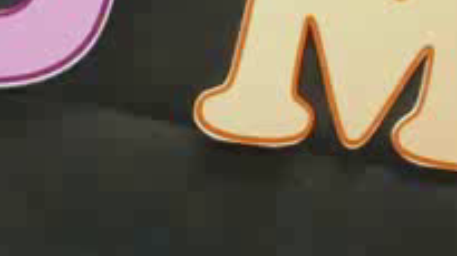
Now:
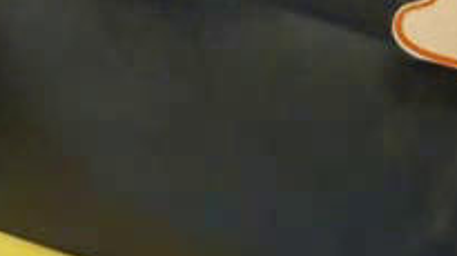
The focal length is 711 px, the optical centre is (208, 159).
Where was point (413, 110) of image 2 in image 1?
[223, 184]
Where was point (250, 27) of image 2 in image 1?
[65, 124]
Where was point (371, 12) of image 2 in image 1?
[173, 101]
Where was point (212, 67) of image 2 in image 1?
[30, 163]
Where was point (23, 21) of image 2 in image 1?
out of view
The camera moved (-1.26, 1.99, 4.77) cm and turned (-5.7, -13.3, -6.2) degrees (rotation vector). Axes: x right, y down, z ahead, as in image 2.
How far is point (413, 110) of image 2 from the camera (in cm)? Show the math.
Match in image 1: (223, 184)
Lens distortion: too large to triangulate
Depth ≈ 59.8 cm
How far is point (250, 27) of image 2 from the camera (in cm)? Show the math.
Match in image 1: (65, 124)
Lens distortion: too large to triangulate
Depth ≈ 60.5 cm
